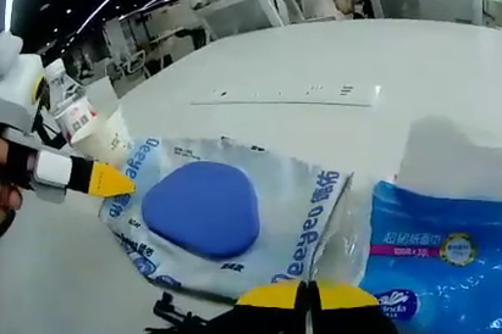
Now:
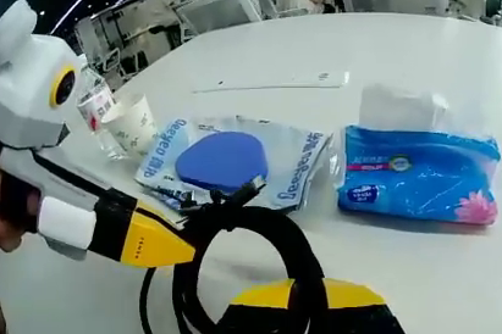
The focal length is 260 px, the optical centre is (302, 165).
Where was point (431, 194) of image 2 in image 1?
[500, 306]
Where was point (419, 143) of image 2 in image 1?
[492, 221]
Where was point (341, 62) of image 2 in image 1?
[367, 75]
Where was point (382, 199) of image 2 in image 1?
[425, 314]
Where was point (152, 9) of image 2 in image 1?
[183, 12]
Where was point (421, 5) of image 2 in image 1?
[452, 16]
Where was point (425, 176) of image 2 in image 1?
[496, 271]
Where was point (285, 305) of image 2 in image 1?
on the gripper
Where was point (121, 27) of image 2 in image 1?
[150, 29]
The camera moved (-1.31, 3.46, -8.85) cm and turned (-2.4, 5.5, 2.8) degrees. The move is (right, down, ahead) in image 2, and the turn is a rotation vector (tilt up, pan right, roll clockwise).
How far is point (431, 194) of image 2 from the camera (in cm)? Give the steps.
In image 1: (500, 306)
Lens distortion: too large to triangulate
Depth ~ 18.2 cm
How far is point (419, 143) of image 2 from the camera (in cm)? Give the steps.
In image 1: (492, 221)
Lens distortion: too large to triangulate
Depth ~ 19.3 cm
